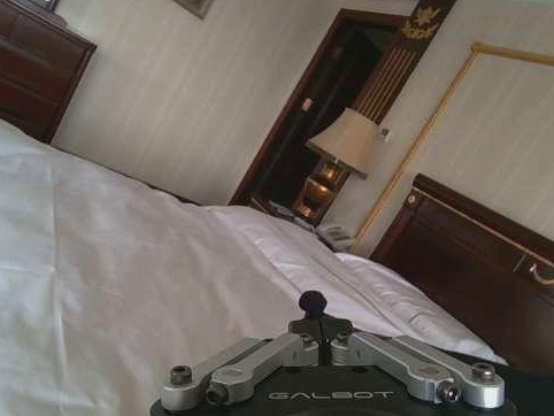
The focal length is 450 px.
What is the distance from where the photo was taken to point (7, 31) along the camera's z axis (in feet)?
8.039

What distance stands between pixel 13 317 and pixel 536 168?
7.020ft

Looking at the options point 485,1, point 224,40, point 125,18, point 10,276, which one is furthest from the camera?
point 224,40

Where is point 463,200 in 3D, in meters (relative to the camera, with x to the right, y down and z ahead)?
(0.921, -0.035, 2.202)

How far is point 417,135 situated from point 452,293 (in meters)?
0.986

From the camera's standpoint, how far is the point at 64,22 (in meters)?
2.838

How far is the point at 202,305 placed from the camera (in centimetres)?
95.2

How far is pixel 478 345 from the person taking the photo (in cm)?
178.8

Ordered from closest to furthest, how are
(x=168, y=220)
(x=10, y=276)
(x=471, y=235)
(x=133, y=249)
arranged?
1. (x=10, y=276)
2. (x=133, y=249)
3. (x=168, y=220)
4. (x=471, y=235)

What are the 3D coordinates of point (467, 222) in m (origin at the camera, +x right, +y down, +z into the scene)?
(0.934, 0.072, 2.189)

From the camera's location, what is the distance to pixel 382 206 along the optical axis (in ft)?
8.783

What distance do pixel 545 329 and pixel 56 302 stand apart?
5.999 feet

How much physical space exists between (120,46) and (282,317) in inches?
105.79

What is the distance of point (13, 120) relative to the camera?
2620 mm

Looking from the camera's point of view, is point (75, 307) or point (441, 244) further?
point (441, 244)

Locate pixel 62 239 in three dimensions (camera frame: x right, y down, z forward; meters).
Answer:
(-0.404, 0.061, 0.868)

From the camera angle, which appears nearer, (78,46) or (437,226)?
(437,226)

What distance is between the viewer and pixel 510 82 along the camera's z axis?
2308 mm

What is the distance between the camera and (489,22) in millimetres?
2550

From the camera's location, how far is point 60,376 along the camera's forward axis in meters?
0.550

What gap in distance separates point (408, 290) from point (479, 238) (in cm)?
43.1

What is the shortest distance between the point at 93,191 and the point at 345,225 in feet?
5.988

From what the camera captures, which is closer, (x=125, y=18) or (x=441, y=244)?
(x=441, y=244)
